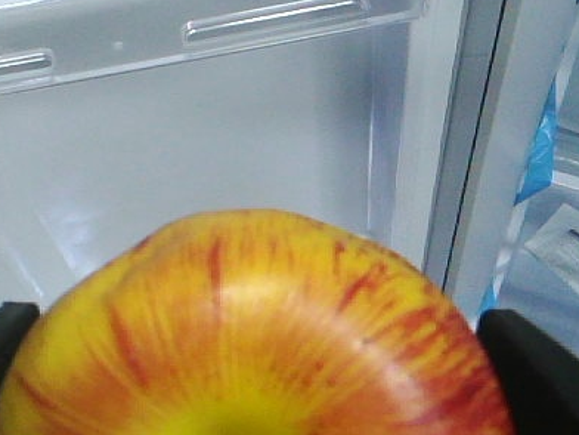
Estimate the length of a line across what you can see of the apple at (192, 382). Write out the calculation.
Actual size ≈ 6.4 cm
Endpoints: (5, 382), (497, 382)
Size in the image = 497 - 5 = 492 px
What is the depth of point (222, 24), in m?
0.32
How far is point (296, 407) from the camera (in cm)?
8.5
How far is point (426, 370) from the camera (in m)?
0.09
